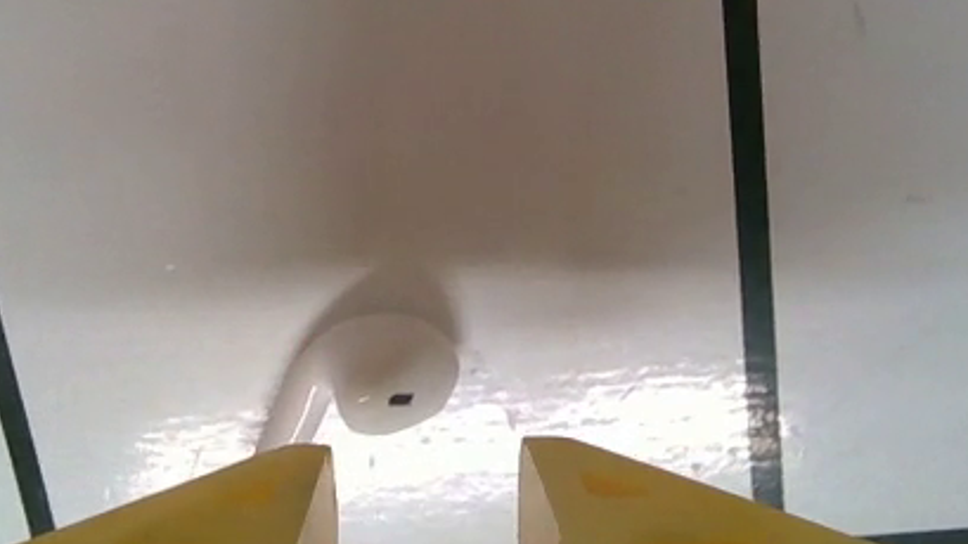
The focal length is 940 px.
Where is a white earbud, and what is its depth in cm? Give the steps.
Position in the image: (379, 372)
Edges: (276, 388), (457, 362)
Size in pixels = √((457 - 276)² + (388 - 362)²) = 183 px
Physical size ≈ 2.4 cm
Depth = focal length × physical size / size in pixels = 940 × 2.4 / 183 = 12.3 cm
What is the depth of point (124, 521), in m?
0.073
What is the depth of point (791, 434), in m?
0.120
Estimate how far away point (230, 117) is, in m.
0.115
